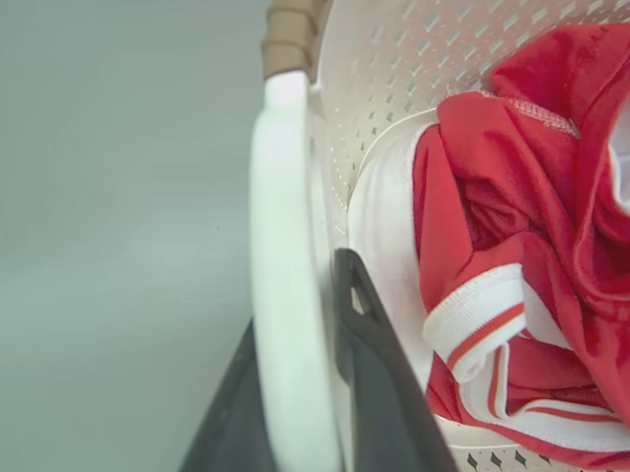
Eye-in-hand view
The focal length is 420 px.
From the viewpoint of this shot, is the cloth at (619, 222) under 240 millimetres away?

yes

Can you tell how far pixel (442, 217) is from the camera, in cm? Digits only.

14.9

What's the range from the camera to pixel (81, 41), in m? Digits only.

0.355

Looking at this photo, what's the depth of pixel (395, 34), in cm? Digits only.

15.4

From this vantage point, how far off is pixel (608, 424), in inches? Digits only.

6.0

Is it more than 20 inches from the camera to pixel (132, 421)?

no

